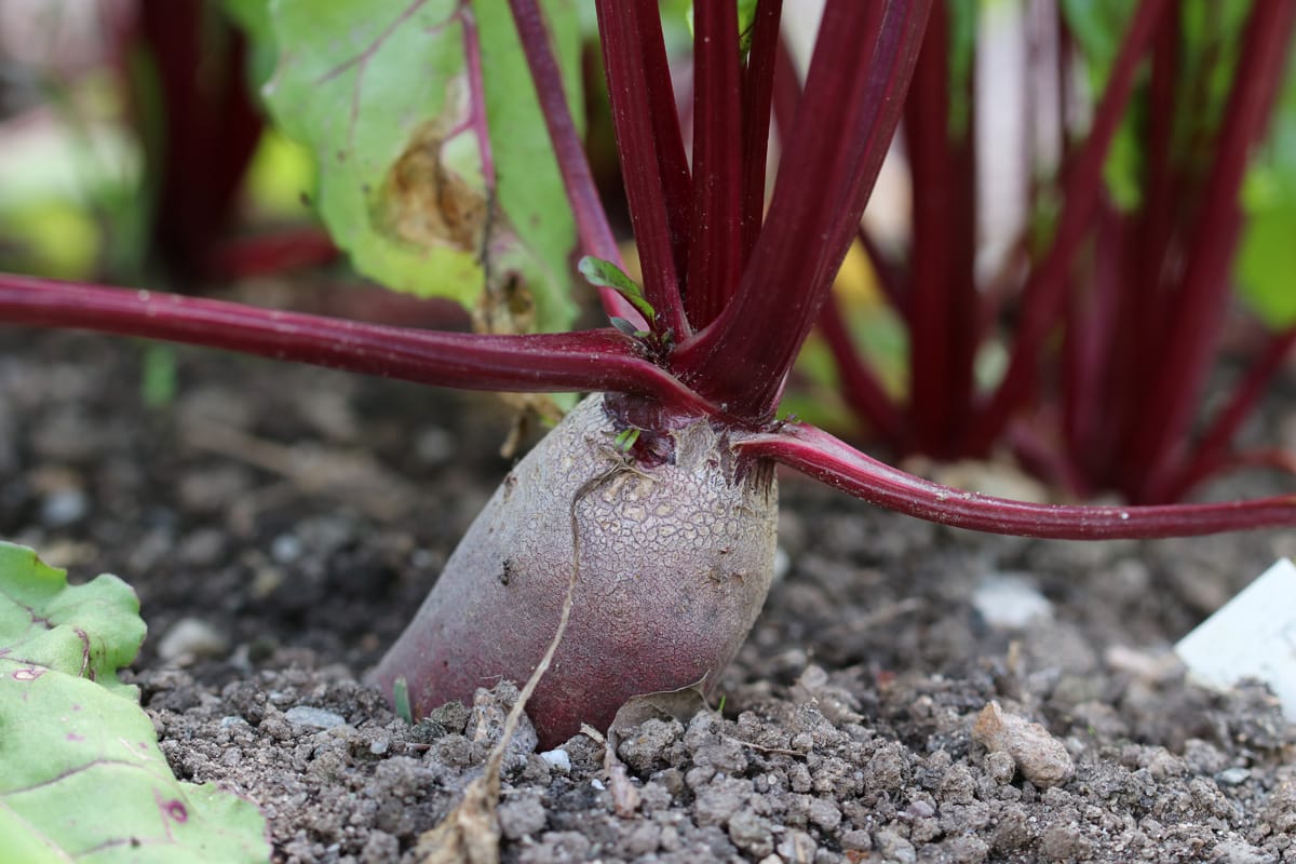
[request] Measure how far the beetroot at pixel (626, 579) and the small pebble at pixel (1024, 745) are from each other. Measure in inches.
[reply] 3.1 in or so.
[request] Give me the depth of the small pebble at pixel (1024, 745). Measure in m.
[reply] I'd say 0.348 m.
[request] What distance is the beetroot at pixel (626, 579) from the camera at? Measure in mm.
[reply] The camera is 335 mm from the beetroot at pixel (626, 579).
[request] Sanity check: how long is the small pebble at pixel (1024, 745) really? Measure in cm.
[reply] close to 2.0 cm
